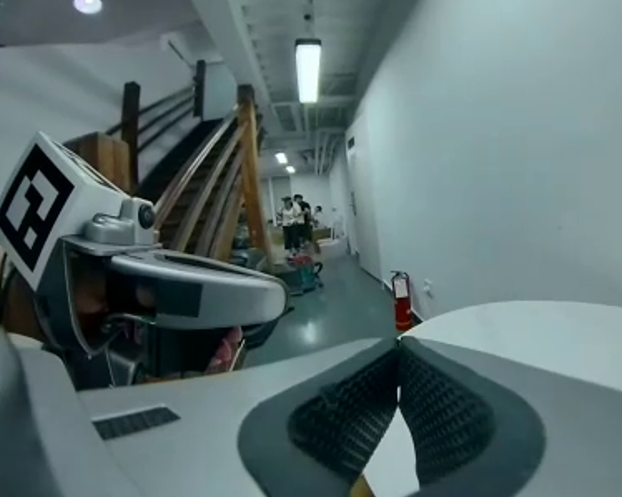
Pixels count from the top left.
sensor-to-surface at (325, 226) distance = 4.88 m
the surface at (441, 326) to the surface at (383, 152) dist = 1.90 m
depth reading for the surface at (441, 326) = 0.49 m
